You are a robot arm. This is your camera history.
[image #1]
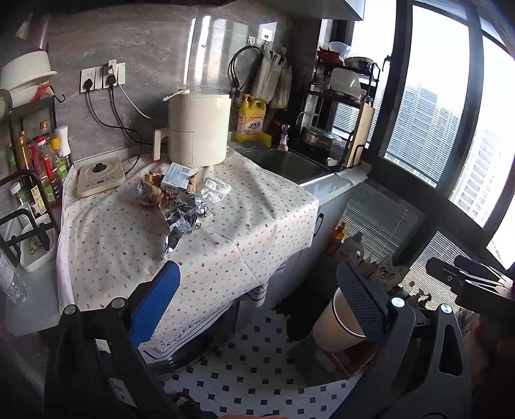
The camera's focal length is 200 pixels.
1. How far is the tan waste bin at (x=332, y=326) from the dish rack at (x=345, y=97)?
0.943 metres
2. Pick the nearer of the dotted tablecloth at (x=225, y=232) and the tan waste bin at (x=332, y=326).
The dotted tablecloth
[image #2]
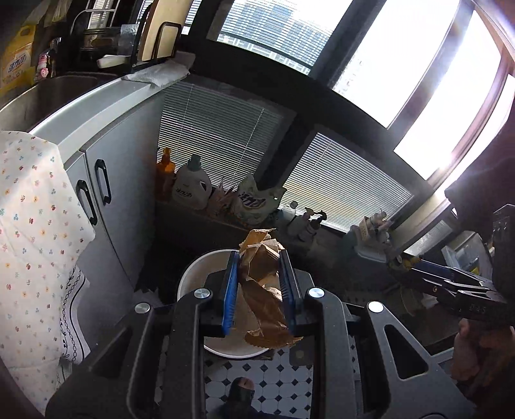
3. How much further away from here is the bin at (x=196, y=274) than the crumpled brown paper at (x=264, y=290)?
0.289 metres
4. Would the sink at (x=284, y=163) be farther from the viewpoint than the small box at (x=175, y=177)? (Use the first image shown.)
Yes
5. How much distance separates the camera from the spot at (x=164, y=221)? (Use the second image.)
0.884 metres
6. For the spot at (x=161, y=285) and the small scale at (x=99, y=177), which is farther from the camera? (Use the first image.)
The small scale at (x=99, y=177)
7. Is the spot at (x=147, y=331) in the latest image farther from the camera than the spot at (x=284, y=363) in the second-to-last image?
No
